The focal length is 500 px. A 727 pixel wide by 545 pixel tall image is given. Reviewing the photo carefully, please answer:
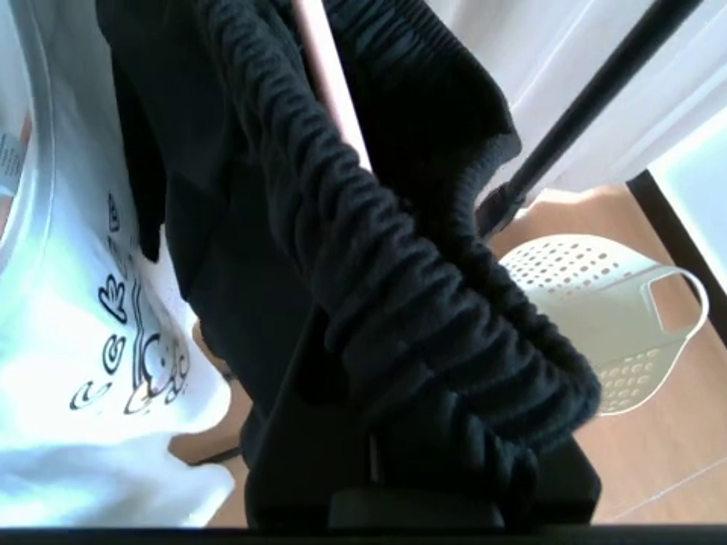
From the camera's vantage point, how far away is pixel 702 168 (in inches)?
53.68

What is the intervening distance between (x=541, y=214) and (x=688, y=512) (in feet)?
2.83

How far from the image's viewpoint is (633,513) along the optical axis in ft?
3.89

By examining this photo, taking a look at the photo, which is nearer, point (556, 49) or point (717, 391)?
point (556, 49)

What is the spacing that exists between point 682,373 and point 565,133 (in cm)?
129.4

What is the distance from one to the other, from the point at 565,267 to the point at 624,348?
23.5 centimetres

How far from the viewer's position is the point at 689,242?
4.744ft

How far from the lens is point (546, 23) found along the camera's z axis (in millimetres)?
659

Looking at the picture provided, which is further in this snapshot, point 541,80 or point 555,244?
point 555,244

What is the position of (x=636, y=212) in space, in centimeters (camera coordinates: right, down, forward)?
(87.3, -19.3, 158.7)

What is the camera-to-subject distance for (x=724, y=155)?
1294 mm

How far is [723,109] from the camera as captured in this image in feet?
4.12

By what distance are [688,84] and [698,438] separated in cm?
88.7

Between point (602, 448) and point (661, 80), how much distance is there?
2.841 ft

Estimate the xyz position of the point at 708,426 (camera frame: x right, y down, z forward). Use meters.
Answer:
(0.907, 0.407, 1.303)

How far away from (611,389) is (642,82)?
0.66m

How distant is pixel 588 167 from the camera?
1.34 meters

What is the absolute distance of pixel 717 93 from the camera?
3.771 feet

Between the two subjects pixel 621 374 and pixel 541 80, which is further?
pixel 621 374

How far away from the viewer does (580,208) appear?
1535 mm

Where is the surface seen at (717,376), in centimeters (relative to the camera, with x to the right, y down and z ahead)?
(97.6, 28.7, 136.6)
